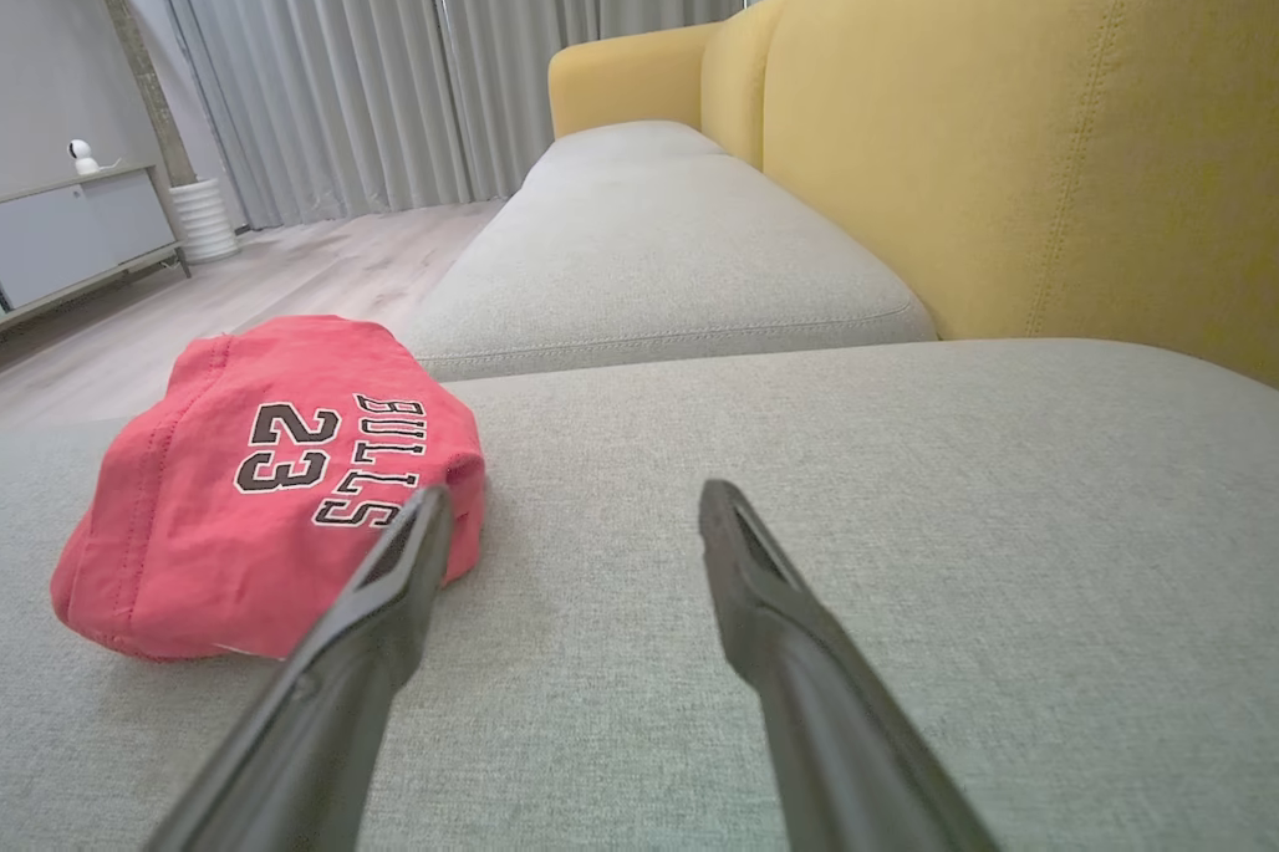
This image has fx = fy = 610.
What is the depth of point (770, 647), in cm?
7.7
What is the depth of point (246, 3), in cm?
317.3
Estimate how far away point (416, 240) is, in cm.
280.7
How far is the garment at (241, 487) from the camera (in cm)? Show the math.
Physical span: about 12.6 cm
Opposite edges: (97, 489), (483, 484)
Span in pixels = sqrt((483 - 97)^2 + (489 - 484)^2) = 386 px
Distance = focal length * physical span / span in pixels = 610 * 12.6 / 386 = 19.9 cm
